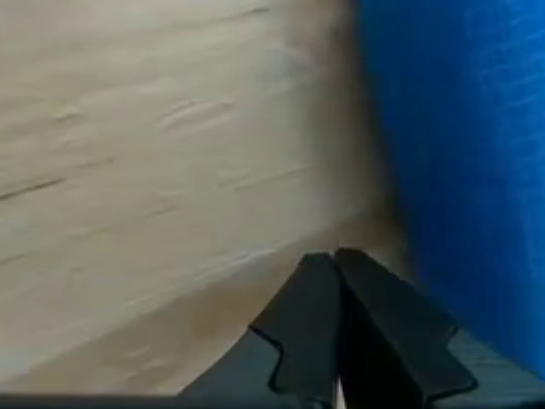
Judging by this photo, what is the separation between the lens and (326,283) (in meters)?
0.089

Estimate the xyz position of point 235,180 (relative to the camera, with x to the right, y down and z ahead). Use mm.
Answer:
(-6, -4, 106)

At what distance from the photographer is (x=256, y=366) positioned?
6.5cm

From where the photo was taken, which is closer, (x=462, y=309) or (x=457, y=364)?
(x=457, y=364)

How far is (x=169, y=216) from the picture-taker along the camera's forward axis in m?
0.103

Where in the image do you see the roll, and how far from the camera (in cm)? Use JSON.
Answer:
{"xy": [506, 110], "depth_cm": 9.8}

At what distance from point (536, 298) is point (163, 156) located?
0.071 m

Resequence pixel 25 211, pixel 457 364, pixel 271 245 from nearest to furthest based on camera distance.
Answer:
pixel 457 364
pixel 25 211
pixel 271 245

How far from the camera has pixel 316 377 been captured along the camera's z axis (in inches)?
2.48

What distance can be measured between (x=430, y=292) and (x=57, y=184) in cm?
7.3

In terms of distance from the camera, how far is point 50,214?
3.70 inches

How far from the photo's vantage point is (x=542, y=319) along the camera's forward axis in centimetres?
11.3

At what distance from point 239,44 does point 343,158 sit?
0.098 ft

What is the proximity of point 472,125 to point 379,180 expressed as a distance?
2.5 centimetres

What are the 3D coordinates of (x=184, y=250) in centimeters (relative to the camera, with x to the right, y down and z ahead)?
(-1.5, 0.8, 10.6)

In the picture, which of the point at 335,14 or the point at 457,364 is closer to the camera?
the point at 457,364

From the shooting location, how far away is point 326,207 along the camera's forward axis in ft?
0.382

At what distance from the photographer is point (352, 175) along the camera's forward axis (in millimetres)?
117
